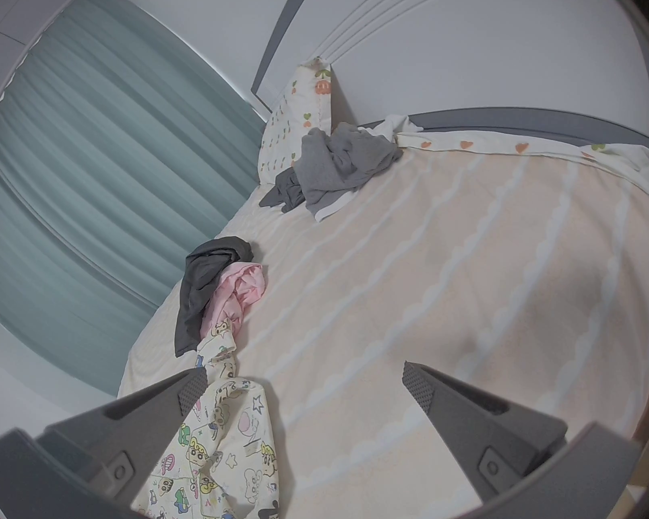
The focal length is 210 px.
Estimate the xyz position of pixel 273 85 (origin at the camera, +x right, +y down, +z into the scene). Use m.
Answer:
(-0.209, -0.793, 0.761)

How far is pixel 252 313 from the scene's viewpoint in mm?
396

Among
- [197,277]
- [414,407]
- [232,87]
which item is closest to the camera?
[414,407]

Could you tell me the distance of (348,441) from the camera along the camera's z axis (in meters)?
0.158

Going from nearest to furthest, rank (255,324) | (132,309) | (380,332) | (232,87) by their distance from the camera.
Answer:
(380,332)
(255,324)
(232,87)
(132,309)

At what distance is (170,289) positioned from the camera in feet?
4.608

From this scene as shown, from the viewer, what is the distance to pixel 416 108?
41.8cm

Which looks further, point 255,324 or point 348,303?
point 255,324

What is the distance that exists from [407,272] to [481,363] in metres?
0.131

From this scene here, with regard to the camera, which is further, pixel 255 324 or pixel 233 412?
pixel 255 324

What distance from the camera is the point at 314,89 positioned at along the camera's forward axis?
507 millimetres

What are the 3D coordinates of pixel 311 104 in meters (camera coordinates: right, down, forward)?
(-0.026, -0.454, 0.526)

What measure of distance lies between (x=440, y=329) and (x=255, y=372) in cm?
26.5

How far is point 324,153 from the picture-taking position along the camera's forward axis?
0.422 metres

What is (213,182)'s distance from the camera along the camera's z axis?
131.1 cm

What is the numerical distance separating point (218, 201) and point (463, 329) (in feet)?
5.190

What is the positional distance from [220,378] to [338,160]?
1.589ft

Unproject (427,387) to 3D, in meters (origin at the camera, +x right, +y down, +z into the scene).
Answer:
(0.044, 0.052, 0.073)

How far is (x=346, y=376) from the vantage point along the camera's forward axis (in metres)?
0.207

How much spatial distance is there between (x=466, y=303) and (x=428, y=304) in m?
0.039

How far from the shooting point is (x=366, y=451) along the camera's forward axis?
0.144 metres

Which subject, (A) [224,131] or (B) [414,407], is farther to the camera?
(A) [224,131]

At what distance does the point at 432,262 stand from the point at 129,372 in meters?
1.543
